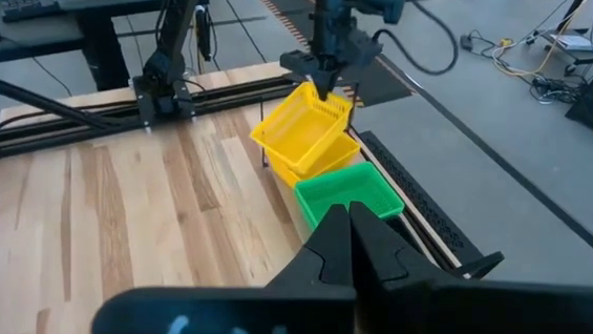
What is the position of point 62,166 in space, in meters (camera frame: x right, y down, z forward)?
(-0.494, -0.002, 0.732)

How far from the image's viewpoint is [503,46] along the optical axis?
117.41 inches

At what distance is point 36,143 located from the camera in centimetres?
75.7

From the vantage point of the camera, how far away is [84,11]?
97.8 centimetres

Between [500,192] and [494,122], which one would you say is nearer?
[500,192]

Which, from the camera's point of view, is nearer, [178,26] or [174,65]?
[178,26]

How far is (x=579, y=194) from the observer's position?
186.4 cm

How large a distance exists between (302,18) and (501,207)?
2.411 metres

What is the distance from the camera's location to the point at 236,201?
69.1 centimetres

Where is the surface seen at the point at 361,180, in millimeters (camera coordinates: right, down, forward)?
(121, 24, 629)

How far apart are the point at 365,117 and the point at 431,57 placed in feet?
3.608

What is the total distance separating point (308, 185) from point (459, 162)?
5.592 feet

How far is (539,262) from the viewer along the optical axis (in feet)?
5.133

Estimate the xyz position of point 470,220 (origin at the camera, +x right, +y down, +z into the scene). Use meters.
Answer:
(0.895, 0.271, 1.711)

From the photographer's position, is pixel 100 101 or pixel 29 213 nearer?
pixel 29 213

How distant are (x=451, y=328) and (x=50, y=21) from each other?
4.346 ft

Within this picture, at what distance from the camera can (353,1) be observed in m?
0.484

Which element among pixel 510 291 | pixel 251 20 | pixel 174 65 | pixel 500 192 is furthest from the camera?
pixel 251 20

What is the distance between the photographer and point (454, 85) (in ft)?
8.443

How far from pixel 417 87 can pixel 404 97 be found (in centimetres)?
17.6

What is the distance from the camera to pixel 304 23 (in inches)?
123.97

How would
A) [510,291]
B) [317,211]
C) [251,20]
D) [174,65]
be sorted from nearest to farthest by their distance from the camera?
[510,291], [317,211], [174,65], [251,20]

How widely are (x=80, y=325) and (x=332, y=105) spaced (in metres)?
0.532
